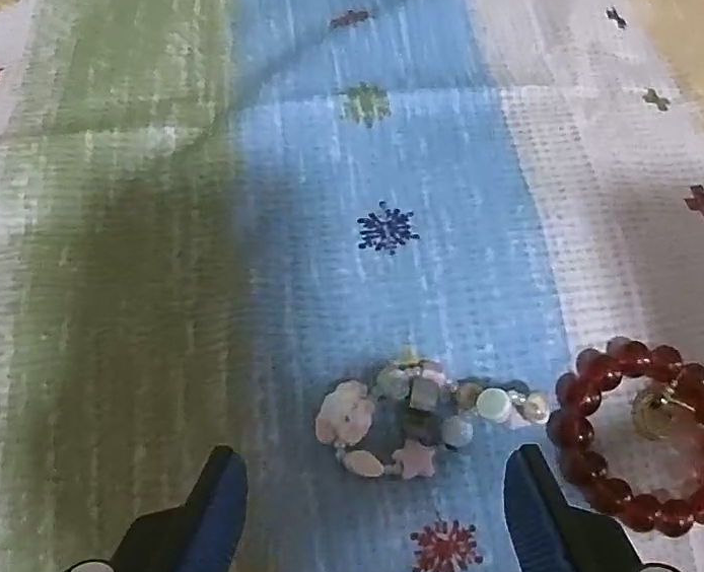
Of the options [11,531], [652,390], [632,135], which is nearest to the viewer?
[11,531]

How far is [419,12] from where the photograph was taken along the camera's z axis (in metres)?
0.283

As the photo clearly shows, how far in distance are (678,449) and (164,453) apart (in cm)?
17.6

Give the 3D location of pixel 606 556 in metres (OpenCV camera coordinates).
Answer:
(0.038, 0.040, 0.082)

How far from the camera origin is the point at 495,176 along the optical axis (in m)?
0.242

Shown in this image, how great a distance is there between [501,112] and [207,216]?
131mm

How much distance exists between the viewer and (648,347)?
21.2 centimetres

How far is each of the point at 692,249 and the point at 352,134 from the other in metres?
0.149

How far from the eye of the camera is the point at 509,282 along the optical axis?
22.2 centimetres

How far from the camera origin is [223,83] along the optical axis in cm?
26.1

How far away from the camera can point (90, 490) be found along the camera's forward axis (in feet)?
0.594

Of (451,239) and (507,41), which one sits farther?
(507,41)

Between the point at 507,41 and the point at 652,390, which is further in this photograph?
the point at 507,41

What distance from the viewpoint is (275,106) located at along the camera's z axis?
0.255 m

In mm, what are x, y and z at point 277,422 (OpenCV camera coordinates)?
(-24, 44, 196)

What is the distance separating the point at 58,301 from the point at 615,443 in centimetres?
20.5

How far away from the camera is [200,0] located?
0.286 metres

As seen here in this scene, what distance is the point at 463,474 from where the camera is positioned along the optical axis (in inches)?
7.54

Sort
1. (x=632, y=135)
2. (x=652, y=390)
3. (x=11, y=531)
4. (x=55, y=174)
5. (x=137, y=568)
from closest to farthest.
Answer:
(x=137, y=568)
(x=11, y=531)
(x=652, y=390)
(x=55, y=174)
(x=632, y=135)

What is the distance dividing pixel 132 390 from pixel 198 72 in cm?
14.6

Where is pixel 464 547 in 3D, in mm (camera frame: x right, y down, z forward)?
(35, 82, 181)

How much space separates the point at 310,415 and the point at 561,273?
10.6 cm
